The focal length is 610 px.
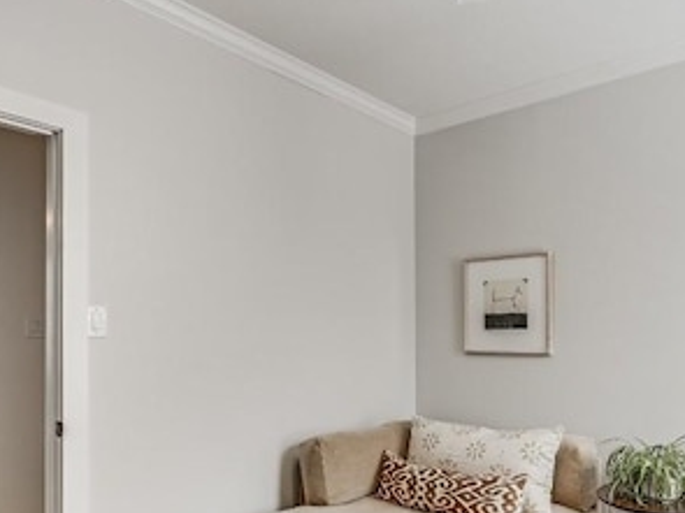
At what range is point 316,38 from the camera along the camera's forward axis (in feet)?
9.89

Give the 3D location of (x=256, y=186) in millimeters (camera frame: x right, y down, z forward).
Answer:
(-377, -310, 3064)

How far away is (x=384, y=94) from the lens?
11.8 ft

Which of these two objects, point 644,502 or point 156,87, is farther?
point 156,87

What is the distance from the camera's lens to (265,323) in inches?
119

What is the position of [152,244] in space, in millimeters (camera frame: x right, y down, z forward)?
(-744, -27, 2653)

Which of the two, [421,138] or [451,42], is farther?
[421,138]

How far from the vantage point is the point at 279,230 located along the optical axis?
3.14 metres

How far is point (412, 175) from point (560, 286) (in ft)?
4.14

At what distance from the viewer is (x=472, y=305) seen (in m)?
3.49

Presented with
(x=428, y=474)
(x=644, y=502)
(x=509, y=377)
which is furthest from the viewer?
(x=509, y=377)

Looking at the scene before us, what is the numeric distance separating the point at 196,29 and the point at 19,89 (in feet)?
2.65

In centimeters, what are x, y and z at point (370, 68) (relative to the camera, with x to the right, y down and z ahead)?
(18, -94, 329)

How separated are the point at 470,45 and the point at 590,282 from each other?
1296 mm

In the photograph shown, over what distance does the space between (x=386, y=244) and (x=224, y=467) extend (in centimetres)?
162

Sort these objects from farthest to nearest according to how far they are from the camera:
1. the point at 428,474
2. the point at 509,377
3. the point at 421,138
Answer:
the point at 421,138 → the point at 509,377 → the point at 428,474

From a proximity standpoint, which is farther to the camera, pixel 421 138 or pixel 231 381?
pixel 421 138

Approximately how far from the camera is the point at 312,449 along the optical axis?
2.89 m

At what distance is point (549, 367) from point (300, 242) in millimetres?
1469

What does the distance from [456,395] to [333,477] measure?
40.4 inches

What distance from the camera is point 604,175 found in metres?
3.02

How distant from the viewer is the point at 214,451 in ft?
8.98

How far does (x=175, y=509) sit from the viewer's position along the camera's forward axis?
258 cm
